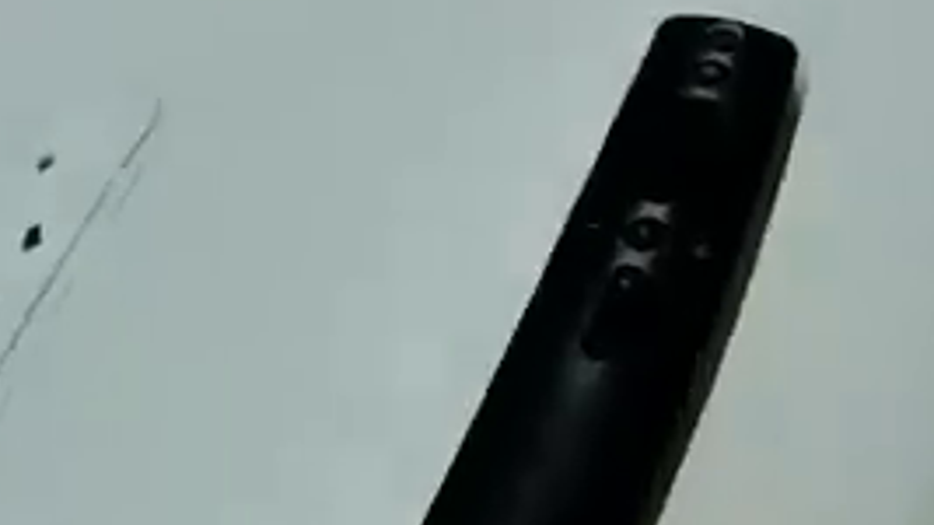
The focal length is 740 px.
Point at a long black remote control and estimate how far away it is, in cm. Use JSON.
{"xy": [543, 512], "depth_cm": 13.8}
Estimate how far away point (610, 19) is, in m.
0.209
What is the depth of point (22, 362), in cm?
20.9
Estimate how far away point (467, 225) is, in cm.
18.9
